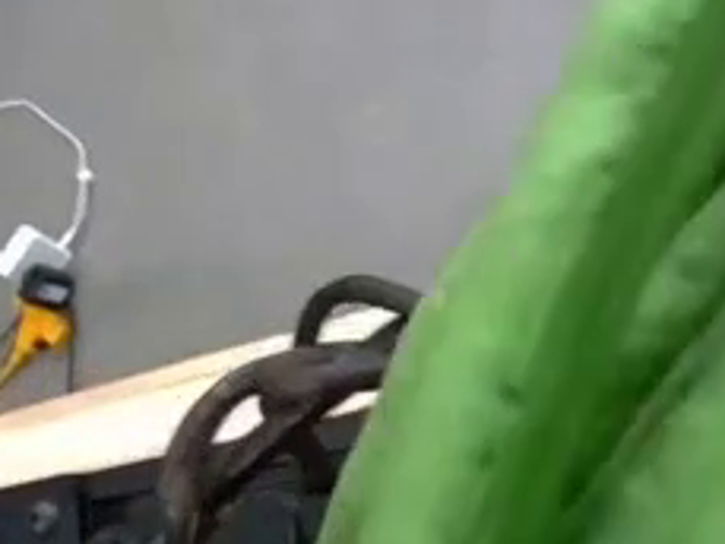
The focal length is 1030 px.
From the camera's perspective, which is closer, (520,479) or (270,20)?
(520,479)

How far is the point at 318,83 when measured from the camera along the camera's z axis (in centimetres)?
133.5

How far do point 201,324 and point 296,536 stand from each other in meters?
1.237

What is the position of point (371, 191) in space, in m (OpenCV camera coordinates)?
(0.007, -0.094, 1.252)

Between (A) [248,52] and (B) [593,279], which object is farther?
(A) [248,52]

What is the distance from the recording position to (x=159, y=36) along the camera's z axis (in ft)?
4.876

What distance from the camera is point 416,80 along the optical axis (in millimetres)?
1270

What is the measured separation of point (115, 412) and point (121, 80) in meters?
1.315

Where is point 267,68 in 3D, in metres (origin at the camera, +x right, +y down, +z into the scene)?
(-0.129, -0.267, 1.376)

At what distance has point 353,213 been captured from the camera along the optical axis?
125.4 cm

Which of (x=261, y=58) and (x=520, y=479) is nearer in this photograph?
(x=520, y=479)

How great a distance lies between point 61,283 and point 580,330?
1.382m

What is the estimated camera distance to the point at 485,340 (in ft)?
0.213

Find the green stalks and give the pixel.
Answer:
[713, 425]

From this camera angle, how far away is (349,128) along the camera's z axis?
129.3cm

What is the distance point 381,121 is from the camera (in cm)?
127.4

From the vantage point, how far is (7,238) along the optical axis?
1.517m
